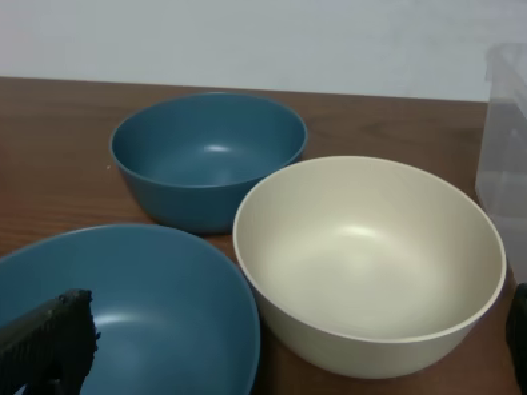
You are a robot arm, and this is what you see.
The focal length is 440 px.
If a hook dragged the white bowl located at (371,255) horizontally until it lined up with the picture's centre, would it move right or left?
left

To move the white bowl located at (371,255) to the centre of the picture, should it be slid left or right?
left

